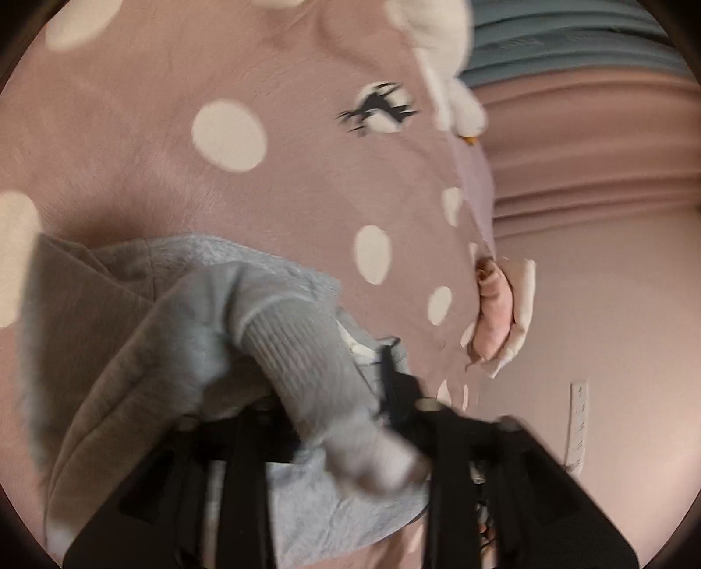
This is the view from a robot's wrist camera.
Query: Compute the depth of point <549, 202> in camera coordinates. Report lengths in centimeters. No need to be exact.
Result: Approximately 105 centimeters
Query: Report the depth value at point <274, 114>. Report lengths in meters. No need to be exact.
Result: Approximately 0.18 meters
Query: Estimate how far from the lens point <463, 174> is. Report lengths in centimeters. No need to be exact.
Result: Approximately 58 centimeters
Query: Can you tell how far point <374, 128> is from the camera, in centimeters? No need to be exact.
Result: Approximately 24 centimeters
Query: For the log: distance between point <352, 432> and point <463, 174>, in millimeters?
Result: Approximately 663 millimeters
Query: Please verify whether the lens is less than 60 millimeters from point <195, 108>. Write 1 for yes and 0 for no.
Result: 0
